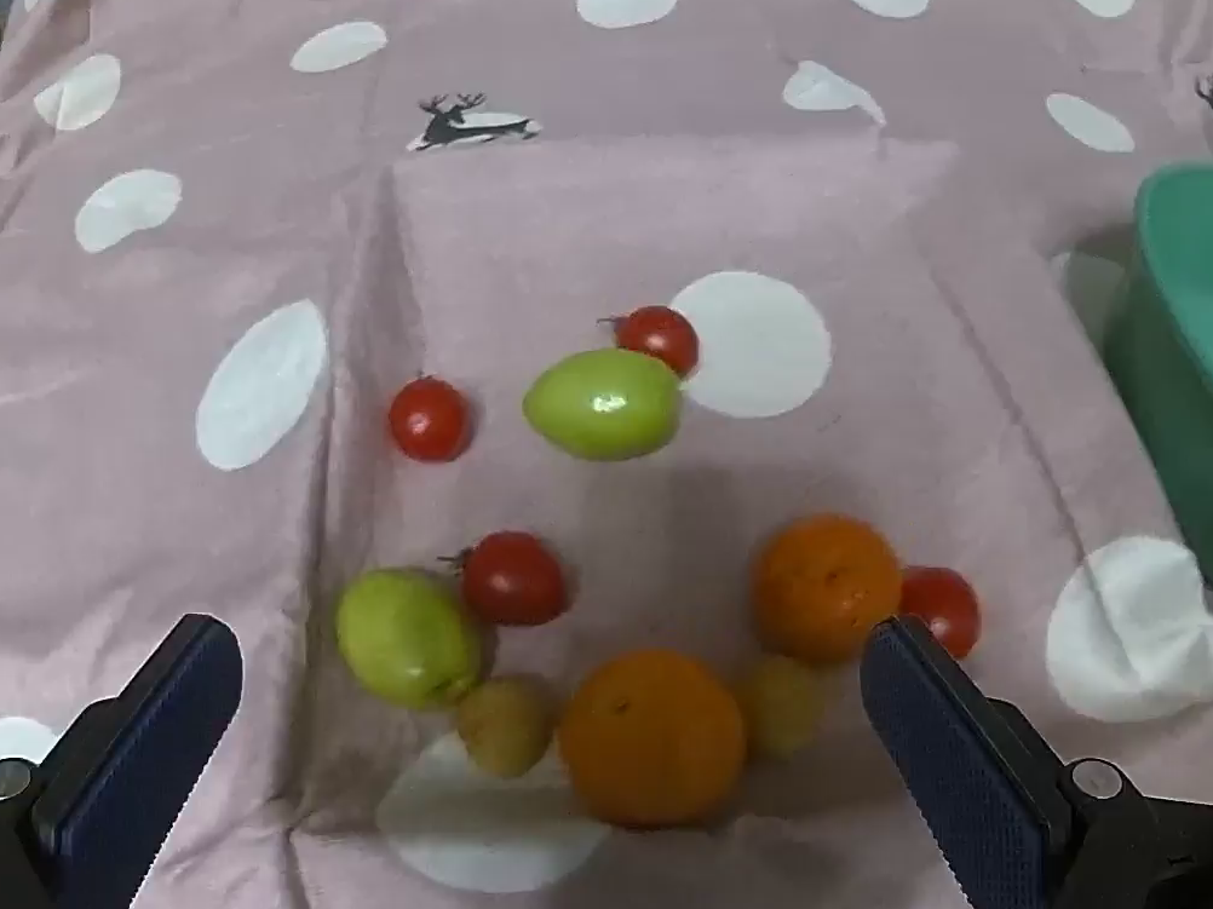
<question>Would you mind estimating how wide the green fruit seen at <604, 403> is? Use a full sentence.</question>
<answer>The span of the green fruit seen at <604, 403> from edge to edge is 3.7 centimeters.</answer>
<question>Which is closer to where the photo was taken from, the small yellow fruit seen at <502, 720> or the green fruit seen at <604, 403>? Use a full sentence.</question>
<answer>The nearer to the camera, of the small yellow fruit seen at <502, 720> and the green fruit seen at <604, 403>, is the small yellow fruit.</answer>
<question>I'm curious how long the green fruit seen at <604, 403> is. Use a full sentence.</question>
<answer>The length of the green fruit seen at <604, 403> is about 5.2 centimeters.</answer>
